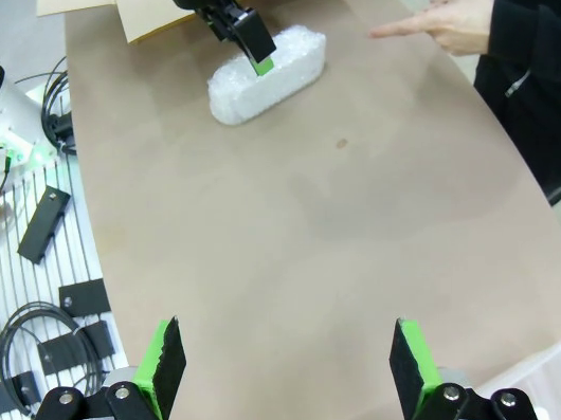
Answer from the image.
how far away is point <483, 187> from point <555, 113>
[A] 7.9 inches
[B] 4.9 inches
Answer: [A]
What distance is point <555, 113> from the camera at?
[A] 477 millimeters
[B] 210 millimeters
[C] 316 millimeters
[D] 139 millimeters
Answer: [A]
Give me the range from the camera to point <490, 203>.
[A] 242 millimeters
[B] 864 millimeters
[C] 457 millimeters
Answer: [C]
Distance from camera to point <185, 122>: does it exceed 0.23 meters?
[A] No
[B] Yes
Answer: [B]
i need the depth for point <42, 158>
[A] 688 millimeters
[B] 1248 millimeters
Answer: [A]
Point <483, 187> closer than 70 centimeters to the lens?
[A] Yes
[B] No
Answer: [A]
